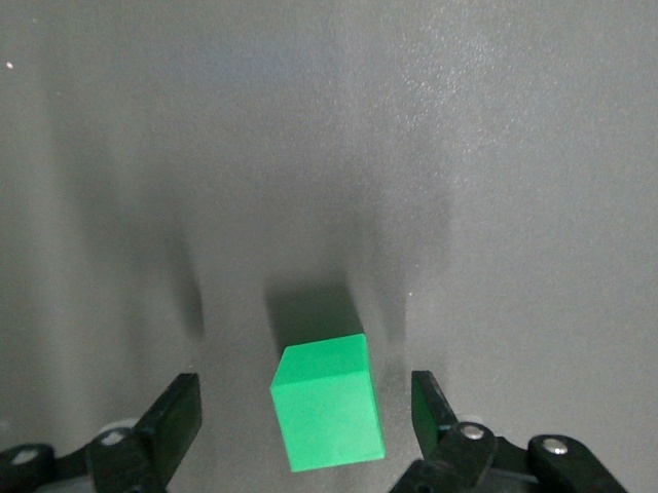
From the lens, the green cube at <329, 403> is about 13.6 centimetres away.
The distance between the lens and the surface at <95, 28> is 14.7 centimetres.
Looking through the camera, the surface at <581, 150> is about 14.7 centimetres away.
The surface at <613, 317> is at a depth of 15.8 centimetres.
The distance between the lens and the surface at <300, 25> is 14.4 centimetres.
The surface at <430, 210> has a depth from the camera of 15.4 centimetres.
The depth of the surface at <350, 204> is 15.5 centimetres.
